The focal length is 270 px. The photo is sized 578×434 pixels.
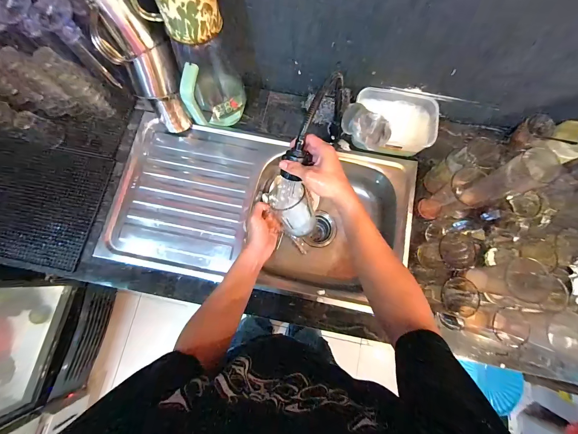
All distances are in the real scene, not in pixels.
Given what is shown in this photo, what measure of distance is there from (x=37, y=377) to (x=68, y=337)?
163 mm

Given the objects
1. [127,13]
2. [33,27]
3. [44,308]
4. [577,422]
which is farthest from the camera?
[44,308]

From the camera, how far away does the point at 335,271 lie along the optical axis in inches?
30.78

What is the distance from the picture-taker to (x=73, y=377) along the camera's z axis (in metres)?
1.214

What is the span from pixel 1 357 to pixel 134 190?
3.354 feet

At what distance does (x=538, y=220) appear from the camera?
1.996 feet

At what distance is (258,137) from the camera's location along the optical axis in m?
0.757

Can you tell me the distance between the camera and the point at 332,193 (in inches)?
17.09

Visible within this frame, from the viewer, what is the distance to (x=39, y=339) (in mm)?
1143

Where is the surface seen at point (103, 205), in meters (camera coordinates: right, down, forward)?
(-0.469, -0.028, 0.682)

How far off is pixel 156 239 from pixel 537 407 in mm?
1609

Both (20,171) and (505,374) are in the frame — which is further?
(505,374)

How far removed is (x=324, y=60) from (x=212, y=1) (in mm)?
282

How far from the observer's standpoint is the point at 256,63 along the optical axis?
0.671 m

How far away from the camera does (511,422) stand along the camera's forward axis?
1.177 m

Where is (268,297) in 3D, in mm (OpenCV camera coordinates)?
(-49, 191, 640)

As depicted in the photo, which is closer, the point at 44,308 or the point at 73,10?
the point at 73,10

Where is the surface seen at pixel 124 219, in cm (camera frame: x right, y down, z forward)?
(-40.8, 0.6, 66.9)

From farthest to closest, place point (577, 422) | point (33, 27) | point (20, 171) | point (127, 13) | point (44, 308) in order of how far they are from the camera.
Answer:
point (44, 308), point (577, 422), point (20, 171), point (33, 27), point (127, 13)

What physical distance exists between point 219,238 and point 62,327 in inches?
38.69

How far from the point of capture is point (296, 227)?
1.871 feet

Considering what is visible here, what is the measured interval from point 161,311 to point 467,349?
56.82 inches

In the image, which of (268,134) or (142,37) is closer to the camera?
(142,37)
